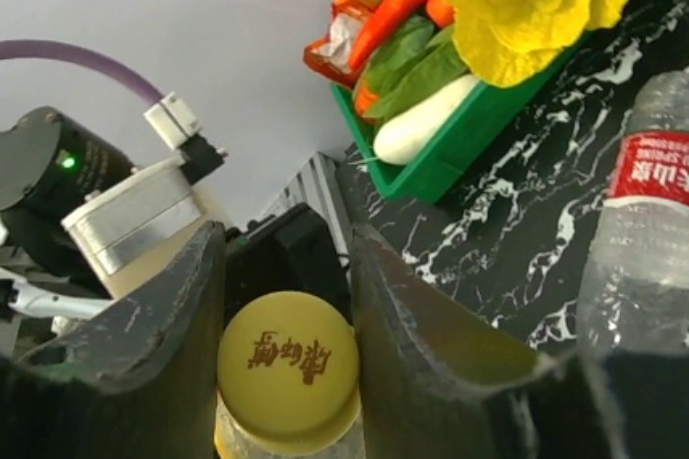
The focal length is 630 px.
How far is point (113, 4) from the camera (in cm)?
71.5
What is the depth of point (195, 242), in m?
0.126
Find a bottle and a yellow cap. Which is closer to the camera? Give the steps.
Bottle: at (646, 266), depth ~ 37.4 cm
Yellow cap: at (288, 355), depth ~ 12.2 cm
Depths: 12.2 < 37.4
Closer: yellow cap
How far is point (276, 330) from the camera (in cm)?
12.5
